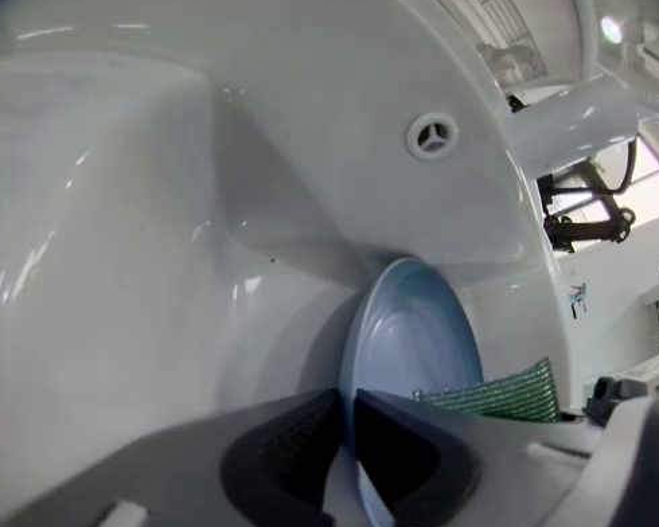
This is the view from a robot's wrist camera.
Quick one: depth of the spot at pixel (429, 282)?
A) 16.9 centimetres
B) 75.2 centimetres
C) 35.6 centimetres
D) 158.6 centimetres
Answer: A
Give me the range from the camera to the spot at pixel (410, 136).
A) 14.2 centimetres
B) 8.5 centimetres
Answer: B
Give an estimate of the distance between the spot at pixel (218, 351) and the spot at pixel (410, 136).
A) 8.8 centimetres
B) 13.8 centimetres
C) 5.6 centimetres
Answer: B
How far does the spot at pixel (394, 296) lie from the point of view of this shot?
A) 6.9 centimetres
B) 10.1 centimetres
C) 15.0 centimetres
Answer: C
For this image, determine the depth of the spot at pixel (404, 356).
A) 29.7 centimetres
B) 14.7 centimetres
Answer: B
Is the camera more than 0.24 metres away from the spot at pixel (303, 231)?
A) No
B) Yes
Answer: A
